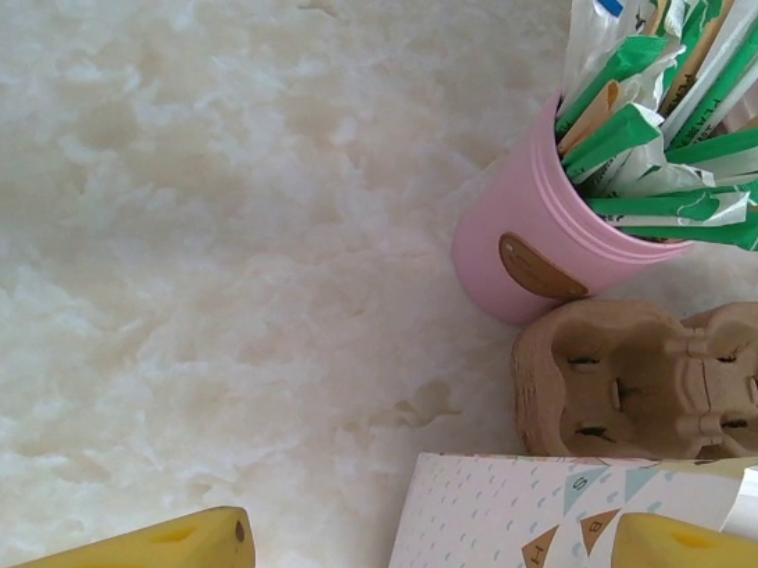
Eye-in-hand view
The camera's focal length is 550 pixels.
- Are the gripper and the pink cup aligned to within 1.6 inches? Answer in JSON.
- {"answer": false}
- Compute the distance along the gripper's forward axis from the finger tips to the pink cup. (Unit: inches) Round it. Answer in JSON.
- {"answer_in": 9}
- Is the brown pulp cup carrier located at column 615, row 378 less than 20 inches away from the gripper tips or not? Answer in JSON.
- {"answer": true}
